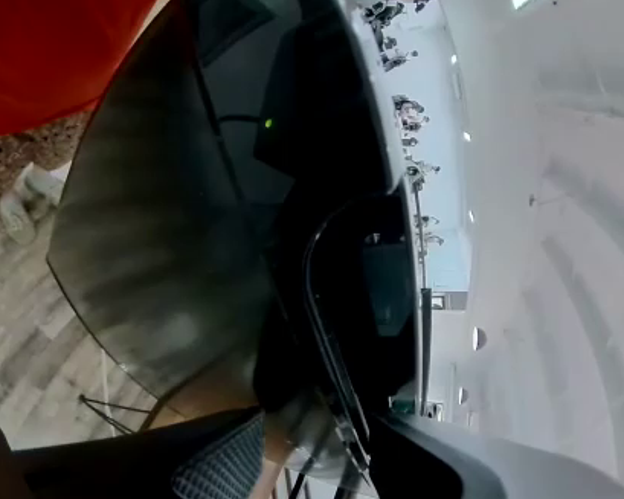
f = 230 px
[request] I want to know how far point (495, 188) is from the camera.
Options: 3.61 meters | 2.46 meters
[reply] 3.61 meters
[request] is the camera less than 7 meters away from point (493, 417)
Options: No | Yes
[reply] Yes
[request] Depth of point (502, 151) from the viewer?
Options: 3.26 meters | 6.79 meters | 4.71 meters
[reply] 3.26 meters
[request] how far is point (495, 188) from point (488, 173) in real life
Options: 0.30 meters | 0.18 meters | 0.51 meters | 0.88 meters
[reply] 0.30 meters
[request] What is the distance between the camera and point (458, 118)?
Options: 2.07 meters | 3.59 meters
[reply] 3.59 meters
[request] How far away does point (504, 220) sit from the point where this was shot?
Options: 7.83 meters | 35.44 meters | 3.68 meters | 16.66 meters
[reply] 3.68 meters
